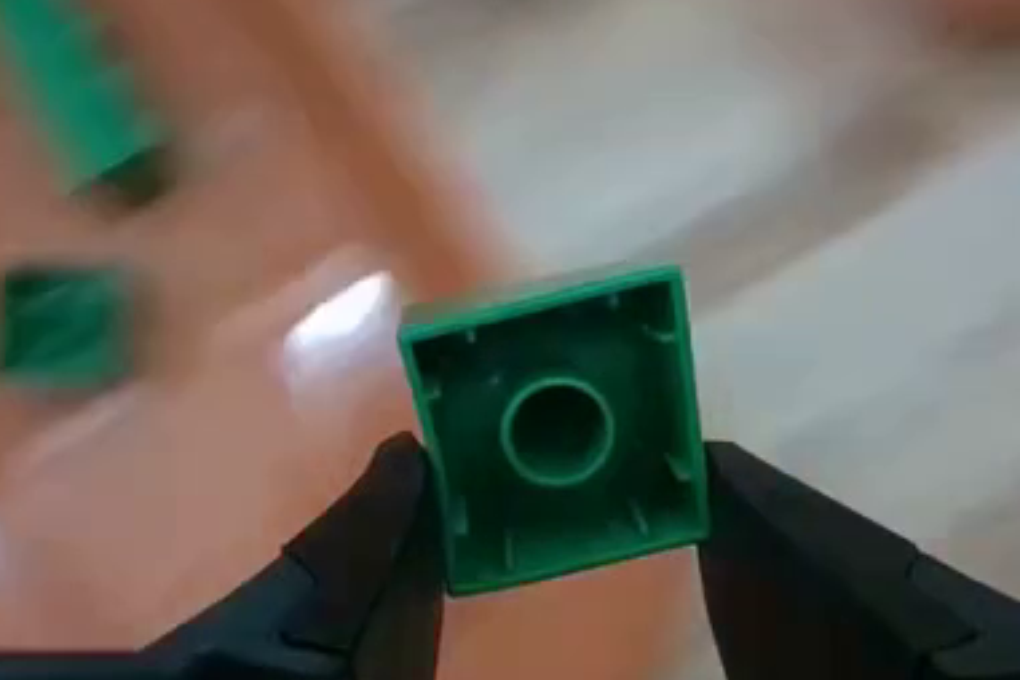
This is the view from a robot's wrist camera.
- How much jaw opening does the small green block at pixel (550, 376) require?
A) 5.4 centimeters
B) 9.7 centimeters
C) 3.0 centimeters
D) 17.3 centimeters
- C
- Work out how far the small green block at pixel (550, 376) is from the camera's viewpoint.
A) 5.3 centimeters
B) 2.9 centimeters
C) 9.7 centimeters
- C
